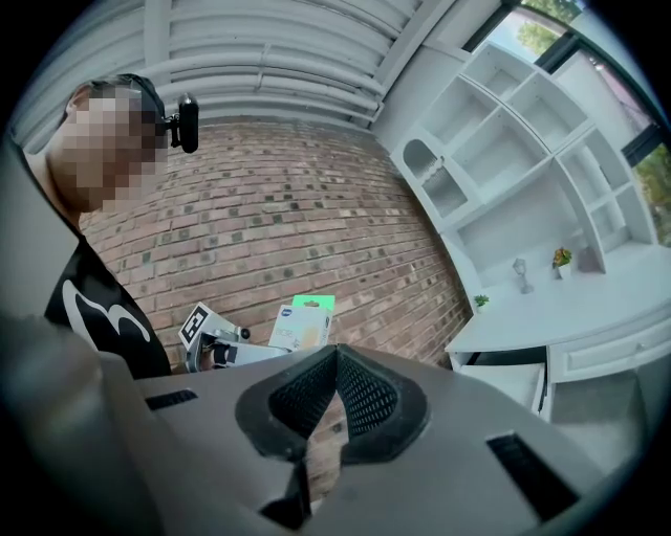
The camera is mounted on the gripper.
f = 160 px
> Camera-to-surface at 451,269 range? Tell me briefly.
Roughly 97.3 cm.
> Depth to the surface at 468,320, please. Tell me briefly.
It's 87.3 cm away.
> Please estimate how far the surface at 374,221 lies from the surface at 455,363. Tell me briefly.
I get 79.2 cm.
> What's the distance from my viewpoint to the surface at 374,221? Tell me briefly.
It's about 82.2 cm away.
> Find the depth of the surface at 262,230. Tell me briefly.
I'd say 56.9 cm.
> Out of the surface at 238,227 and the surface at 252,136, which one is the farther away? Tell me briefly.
The surface at 252,136, I'd say.
